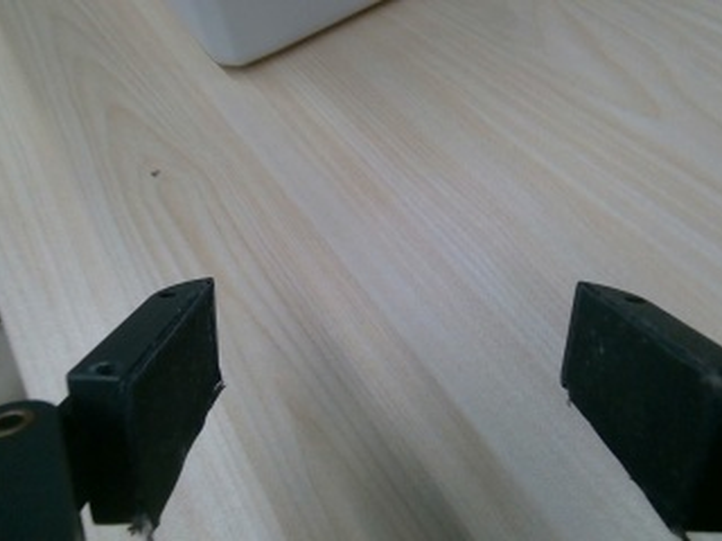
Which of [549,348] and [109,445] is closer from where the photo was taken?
[109,445]

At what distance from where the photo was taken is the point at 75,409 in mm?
63

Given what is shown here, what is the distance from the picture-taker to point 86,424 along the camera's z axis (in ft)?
0.208

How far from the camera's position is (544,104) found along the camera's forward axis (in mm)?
192

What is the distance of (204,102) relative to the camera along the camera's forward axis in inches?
7.96

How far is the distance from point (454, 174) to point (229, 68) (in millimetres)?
111

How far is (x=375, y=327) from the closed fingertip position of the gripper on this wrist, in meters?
0.040

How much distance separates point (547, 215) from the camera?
0.168m

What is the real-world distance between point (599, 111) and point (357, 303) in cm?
12.1

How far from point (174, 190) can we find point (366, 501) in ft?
0.414

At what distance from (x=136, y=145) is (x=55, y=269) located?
59 millimetres

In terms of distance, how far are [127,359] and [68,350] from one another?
10.5 centimetres

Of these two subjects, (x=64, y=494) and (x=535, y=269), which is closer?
(x=64, y=494)

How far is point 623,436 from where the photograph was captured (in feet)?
0.265

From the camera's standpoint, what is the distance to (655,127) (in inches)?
7.27

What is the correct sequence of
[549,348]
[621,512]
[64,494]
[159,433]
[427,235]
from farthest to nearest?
[427,235] → [549,348] → [621,512] → [159,433] → [64,494]

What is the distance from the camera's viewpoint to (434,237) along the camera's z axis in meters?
0.166

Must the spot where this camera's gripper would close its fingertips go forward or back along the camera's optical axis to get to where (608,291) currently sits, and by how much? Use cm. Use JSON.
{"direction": "back", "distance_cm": 2.3}

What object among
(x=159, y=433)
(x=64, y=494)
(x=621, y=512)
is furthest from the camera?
(x=621, y=512)

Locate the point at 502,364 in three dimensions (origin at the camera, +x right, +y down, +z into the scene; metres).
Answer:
(0.041, 0.027, 0.144)

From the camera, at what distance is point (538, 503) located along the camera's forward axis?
0.414ft

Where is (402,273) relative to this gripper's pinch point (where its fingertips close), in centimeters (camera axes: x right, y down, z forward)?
(0.9, -0.5, 4.7)

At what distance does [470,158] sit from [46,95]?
0.184m

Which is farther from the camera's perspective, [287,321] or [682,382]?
[287,321]

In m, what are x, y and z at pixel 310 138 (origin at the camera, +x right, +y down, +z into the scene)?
(-0.020, -0.051, 0.189)

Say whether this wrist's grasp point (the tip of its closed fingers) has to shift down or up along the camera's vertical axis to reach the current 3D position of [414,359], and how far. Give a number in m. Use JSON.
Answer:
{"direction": "down", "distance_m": 0.020}

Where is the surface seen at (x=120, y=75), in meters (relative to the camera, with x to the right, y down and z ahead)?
(-0.107, -0.087, 0.213)
